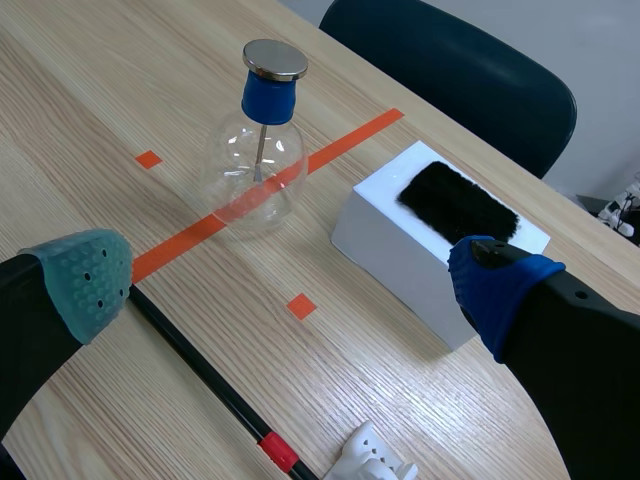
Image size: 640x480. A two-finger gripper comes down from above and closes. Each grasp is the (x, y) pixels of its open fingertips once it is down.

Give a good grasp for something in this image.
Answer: [[213, 100], [328, 102]]

